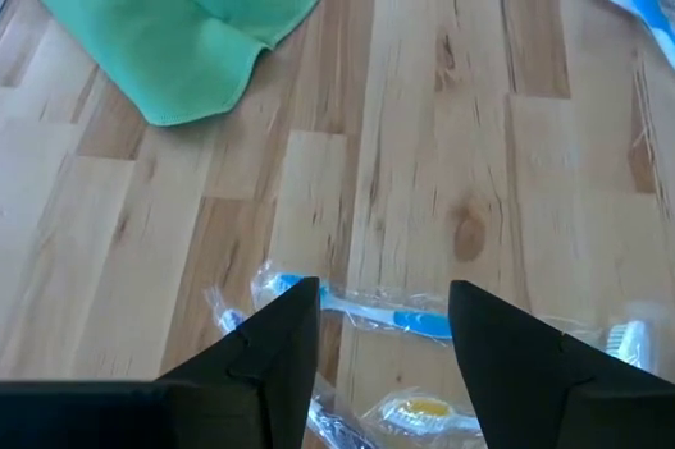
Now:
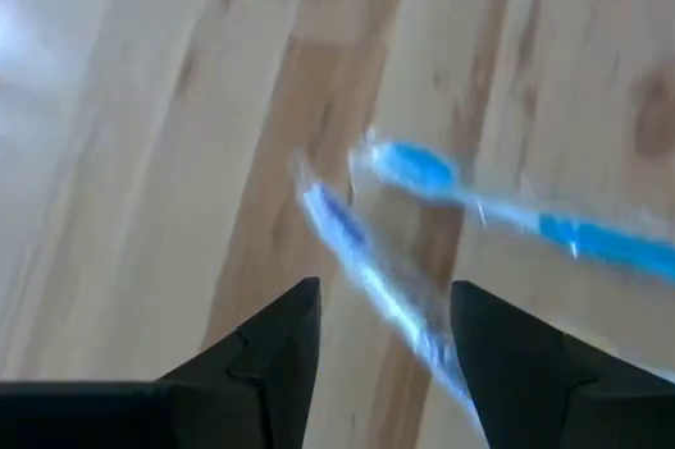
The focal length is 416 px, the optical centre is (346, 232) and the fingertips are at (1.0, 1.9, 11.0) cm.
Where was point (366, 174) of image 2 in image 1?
[266, 296]
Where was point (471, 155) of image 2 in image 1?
[343, 273]
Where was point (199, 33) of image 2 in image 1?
[130, 198]
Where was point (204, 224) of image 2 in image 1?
[140, 349]
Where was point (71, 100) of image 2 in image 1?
[22, 257]
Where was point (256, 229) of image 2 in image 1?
[184, 346]
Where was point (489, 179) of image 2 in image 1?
[357, 290]
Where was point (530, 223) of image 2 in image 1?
[387, 319]
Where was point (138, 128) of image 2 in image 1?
[83, 275]
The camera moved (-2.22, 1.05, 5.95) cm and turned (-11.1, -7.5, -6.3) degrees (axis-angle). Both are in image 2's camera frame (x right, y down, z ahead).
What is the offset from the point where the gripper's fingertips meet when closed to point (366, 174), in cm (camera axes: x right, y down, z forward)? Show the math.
Same point in image 1: (266, 296)
Lens distortion: small
Without the rotation = (266, 296) rotated by (11.1, 7.5, 6.3) degrees = (320, 209)
Disparity in x = 320 − 366 = -46 px
Pixels from centre = 320 − 346 = -26 px
Depth = (focal length × move right − pixels from centre × move ahead) / disparity = (416 × (-2.22) − (-26) × 5.95) / (-46) = (-923.52 − (-154.7)) / (-46) = -768.82 / (-46) = 16.7 cm
Right of the camera = (x − centre x) × depth / focal length = (366 − 346) × 16.7 / 416 = 0.8 cm
Down from the camera = (y − centre y) × depth / focal length = (174 − 232) × 16.7 / 416 = -2.3 cm
Offset = (right, down, depth) − fingertips = (0.8, -2.3, 16.7) − (1.0, 1.9, 11.0) = (-0.2, -4.2, 5.7) cm
Would the fingertips close on that exact spot? no
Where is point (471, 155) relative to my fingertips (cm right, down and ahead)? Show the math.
Same point in image 1: (343, 273)
Lens distortion: small
Without the rotation = (343, 273) rotated by (11.1, 7.5, 6.3) degrees = (398, 195)
Disparity in x = 398 − 471 = -73 px
Pixels from centre = 398 − 346 = 52 px
Depth = (focal length × move right − pixels from centre × move ahead) / disparity = (416 × (-2.22) − 52 × 5.95) / (-73) = (-923.52 − 309.4) / (-73) = -1232.92 / (-73) = 16.9 cm
Right of the camera = (x − centre x) × depth / focal length = (471 − 346) × 16.9 / 416 = 5.1 cm
Down from the camera = (y − centre y) × depth / focal length = (155 − 232) × 16.9 / 416 = -3.1 cm
Offset = (right, down, depth) − fingertips = (5.1, -3.1, 16.9) − (1.0, 1.9, 11.0) = (4.1, -5.0, 5.9) cm
Would the fingertips close on that exact spot? no
